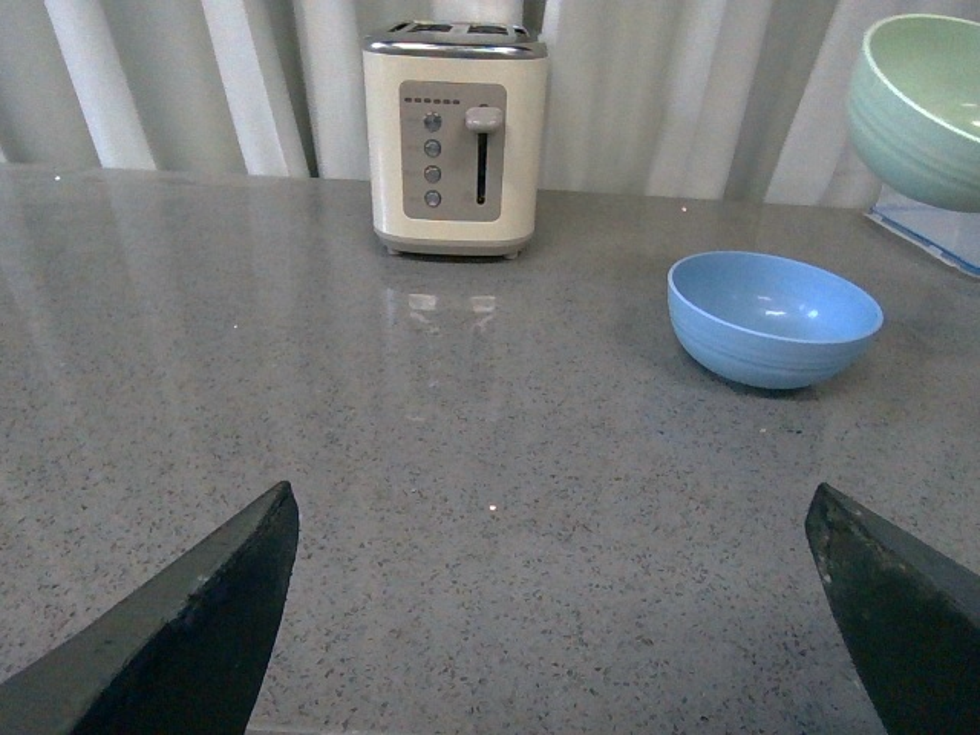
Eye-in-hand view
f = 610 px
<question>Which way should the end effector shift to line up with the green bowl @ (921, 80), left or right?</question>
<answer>right</answer>
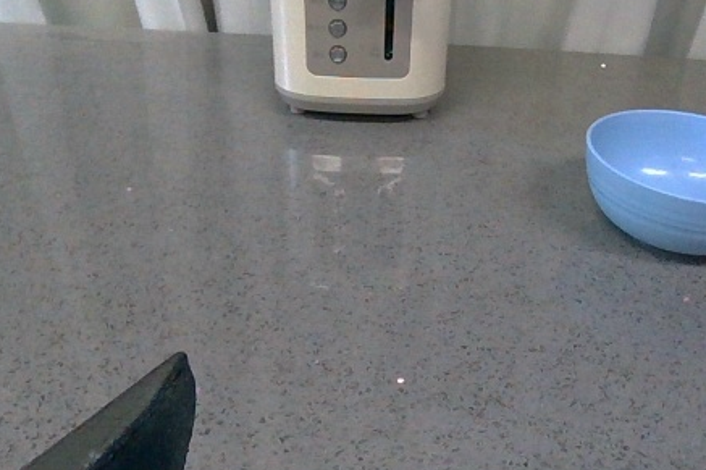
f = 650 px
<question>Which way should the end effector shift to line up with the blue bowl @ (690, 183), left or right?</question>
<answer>right</answer>
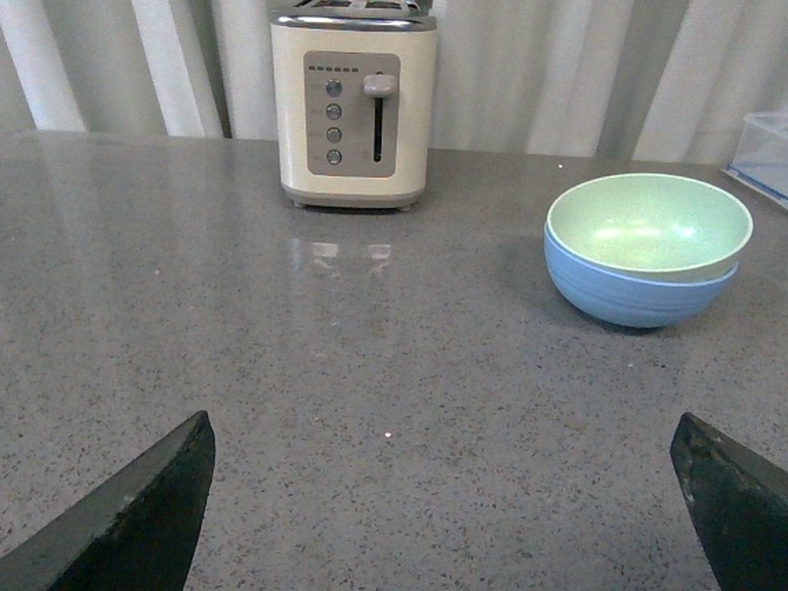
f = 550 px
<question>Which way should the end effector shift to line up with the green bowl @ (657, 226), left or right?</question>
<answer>right</answer>
